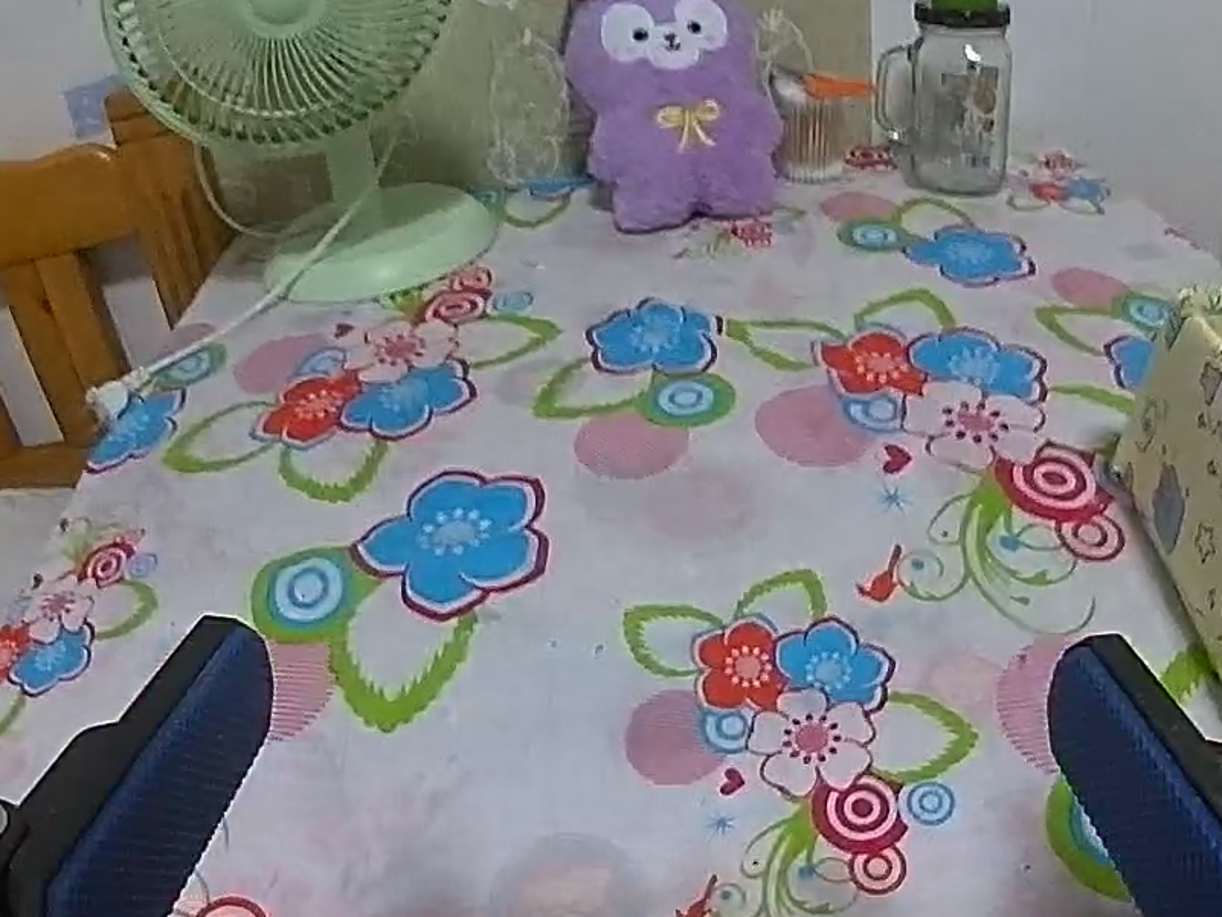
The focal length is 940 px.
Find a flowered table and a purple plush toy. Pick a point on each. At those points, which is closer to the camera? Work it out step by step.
Flowered table: at (585, 514), depth ~ 39.1 cm
Purple plush toy: at (679, 87), depth ~ 62.4 cm
Compare the depths: 39.1 < 62.4
Answer: flowered table
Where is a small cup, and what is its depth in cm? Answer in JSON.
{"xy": [813, 125], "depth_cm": 68.5}
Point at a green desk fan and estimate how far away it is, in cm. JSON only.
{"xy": [295, 41], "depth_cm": 46.8}
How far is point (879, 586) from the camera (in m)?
0.337
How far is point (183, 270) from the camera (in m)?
0.705
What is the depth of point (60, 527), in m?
0.403
